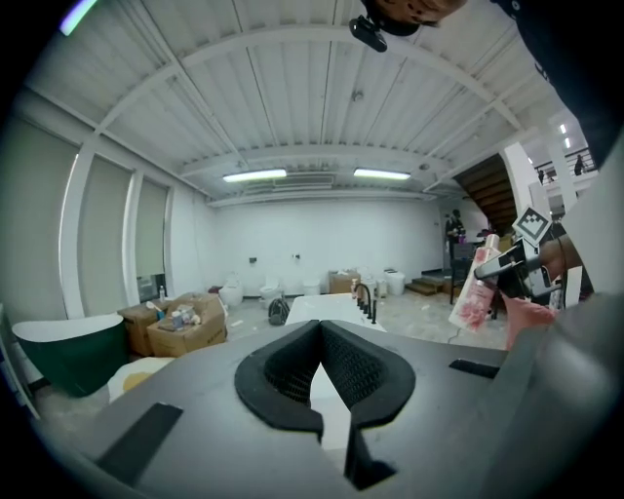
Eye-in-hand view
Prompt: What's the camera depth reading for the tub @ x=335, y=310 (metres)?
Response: 1.44

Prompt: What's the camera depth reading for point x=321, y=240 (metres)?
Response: 3.77

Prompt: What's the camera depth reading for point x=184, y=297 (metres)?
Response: 1.47

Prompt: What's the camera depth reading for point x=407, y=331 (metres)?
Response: 1.65

